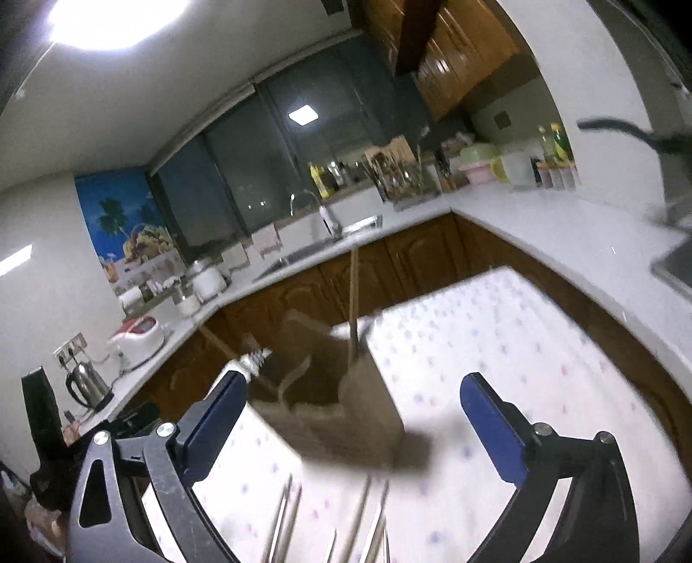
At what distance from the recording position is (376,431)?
9.22 inches

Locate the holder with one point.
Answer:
[337, 403]

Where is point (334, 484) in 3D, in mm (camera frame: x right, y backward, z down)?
(-21, -257, 221)

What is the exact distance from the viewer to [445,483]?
20.5 cm

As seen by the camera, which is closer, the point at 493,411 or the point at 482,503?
the point at 493,411

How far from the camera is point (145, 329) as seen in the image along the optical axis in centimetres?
101.2

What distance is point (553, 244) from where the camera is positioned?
0.400 meters

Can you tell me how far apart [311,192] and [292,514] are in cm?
173.3

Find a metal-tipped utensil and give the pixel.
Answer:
[255,360]

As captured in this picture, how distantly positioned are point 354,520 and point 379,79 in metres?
2.196

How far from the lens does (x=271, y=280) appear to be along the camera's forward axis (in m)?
1.374

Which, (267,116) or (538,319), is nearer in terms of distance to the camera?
(538,319)

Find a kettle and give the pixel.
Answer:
(87, 386)

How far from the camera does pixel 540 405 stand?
0.222 m

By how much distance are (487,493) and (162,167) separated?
9.612 feet

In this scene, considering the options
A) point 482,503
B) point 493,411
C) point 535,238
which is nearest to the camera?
point 493,411

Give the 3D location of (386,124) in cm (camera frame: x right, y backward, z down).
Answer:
(24.3, -157.4, -120.4)

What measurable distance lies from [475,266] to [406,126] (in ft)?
3.783

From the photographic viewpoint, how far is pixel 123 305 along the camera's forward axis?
1275 millimetres

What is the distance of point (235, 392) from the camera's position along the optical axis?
9.7 centimetres
